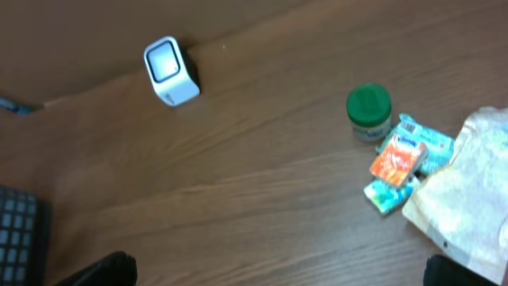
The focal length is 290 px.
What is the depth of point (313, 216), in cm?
49.5
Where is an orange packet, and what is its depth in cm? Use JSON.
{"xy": [399, 159], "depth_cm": 42.4}
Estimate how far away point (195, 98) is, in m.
0.683
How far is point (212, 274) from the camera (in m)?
0.524
